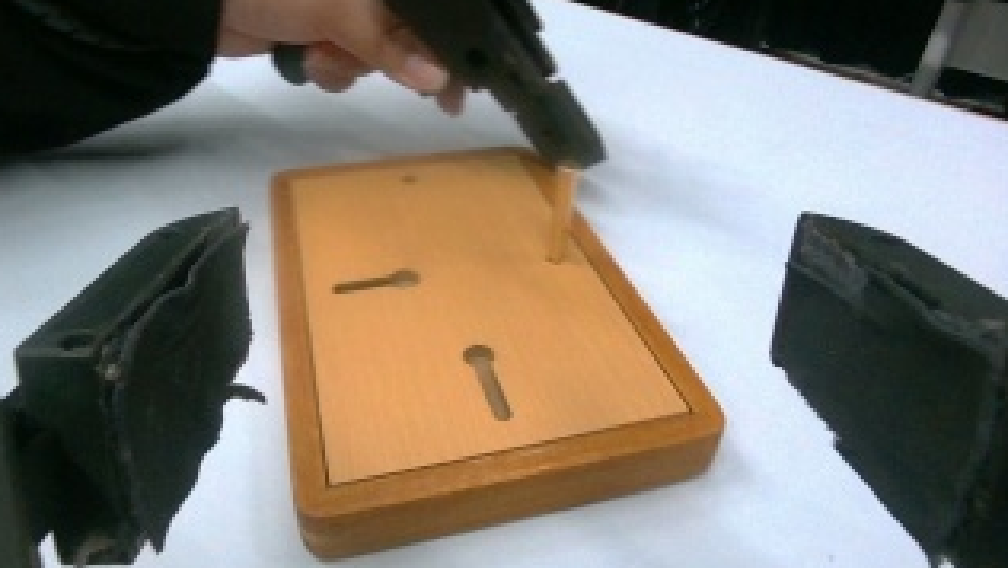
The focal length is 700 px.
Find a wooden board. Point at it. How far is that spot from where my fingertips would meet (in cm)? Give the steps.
Where the fingertips would meet: at (497, 260), depth ≈ 11.2 cm
Wooden board: at (435, 454), depth ≈ 18.8 cm
Ahead = object depth - fingertip depth = 18.8 - 11.2 = 7.6 cm
Right of the fingertips ≈ -1.1 cm
Down from the fingertips ≈ 5.7 cm
Straight-line distance = sqrt(ahead^2 + right^2 + down^2) = sqrt(7.6^2 + (-1.1)^2 + 5.7^2) = 9.6 cm
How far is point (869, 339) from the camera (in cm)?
7.9
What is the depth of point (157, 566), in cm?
18.1
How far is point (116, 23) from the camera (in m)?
0.289
